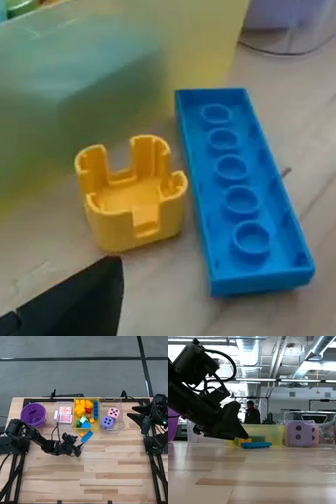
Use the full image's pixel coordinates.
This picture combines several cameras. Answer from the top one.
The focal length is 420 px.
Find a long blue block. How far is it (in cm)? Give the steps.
Pixel: (243, 211)
Edge pixels: (194, 197), (283, 181)
Size in the image = sqrt((283 - 194)^2 + (197 - 181)^2) = 90 px
Physical size: about 3.3 cm
Depth = focal length * physical size / size in the image = 420 * 3.3 / 90 = 15.4 cm
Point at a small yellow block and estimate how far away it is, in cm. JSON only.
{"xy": [129, 194], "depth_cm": 14.9}
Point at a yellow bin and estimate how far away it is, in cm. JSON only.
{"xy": [21, 111], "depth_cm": 12.6}
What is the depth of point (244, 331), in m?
0.129
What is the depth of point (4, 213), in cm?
14.8
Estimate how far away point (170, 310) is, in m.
0.131
